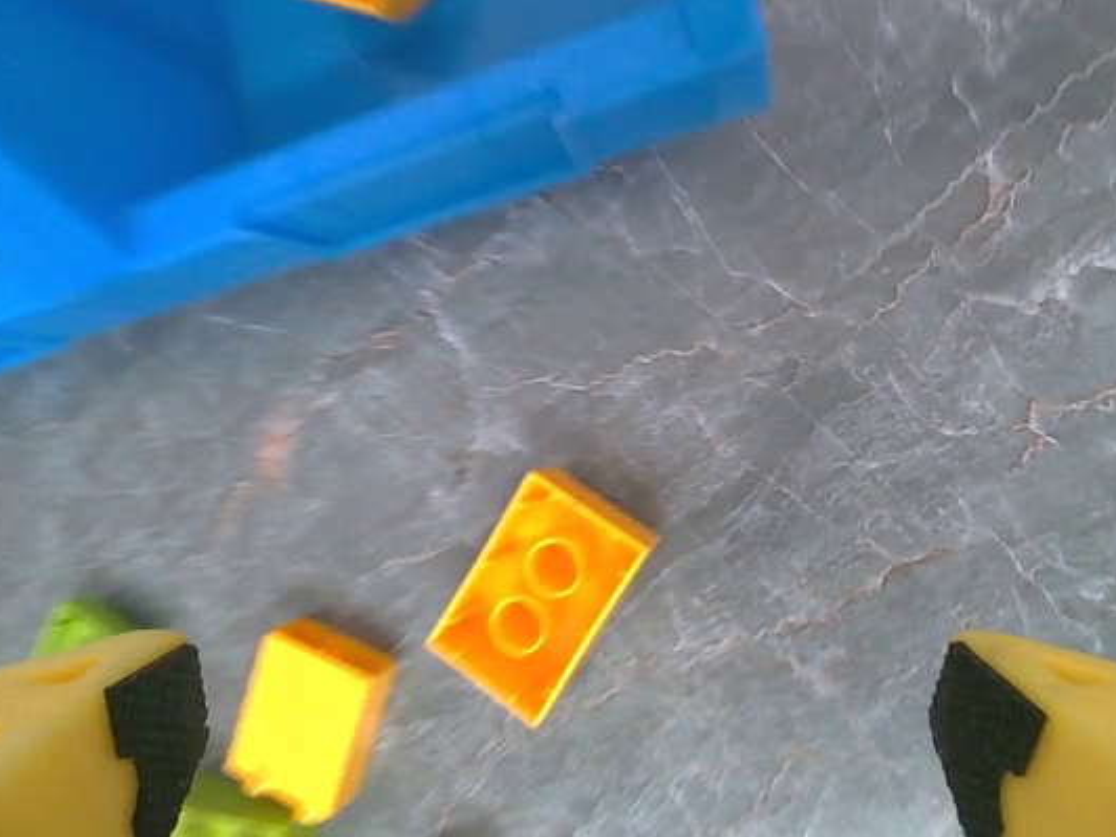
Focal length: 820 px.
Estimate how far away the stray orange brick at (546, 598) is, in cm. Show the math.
True span ≈ 3.2 cm
Opposite edges: (479, 556), (598, 631)
Apparent span = √((598 − 479)² + (631 − 556)²) = 141 px
Distance = focal length × true span / apparent span = 820 × 3.2 / 141 = 18.6 cm
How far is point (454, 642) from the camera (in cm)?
19.2
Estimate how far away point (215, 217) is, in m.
0.174
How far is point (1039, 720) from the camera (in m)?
0.074
